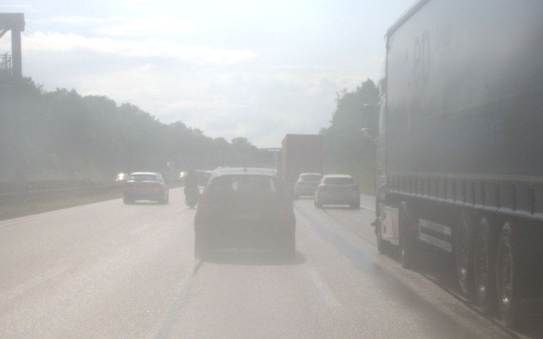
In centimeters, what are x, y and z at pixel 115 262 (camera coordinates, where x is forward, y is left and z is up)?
(2271, 260, -155)

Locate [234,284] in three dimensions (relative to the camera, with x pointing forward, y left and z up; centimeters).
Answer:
(1870, 51, -158)

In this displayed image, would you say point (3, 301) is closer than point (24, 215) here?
Yes

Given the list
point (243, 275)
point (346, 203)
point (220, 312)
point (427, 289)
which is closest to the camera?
point (220, 312)

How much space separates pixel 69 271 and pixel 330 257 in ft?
18.5

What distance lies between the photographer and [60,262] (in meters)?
22.4

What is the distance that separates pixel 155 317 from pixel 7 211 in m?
28.0

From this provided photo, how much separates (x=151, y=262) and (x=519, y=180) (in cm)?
1126

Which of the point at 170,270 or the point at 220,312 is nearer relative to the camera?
the point at 220,312

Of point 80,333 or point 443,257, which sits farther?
point 443,257

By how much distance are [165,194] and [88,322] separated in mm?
47062

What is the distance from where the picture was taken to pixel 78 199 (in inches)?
2300

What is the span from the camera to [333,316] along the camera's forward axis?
1446 centimetres

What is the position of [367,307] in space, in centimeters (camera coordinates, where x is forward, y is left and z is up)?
(1562, -110, -158)

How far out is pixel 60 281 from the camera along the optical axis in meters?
18.9

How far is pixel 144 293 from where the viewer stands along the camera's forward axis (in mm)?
17021

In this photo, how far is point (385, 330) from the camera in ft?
44.4

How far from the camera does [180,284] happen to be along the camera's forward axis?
1853 cm

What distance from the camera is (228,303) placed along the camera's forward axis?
52.0 feet

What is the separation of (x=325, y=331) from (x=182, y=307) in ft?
8.47

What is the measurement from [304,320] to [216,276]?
6304 mm

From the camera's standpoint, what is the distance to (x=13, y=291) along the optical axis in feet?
56.8

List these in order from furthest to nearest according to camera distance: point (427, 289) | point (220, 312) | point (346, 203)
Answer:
point (346, 203), point (427, 289), point (220, 312)
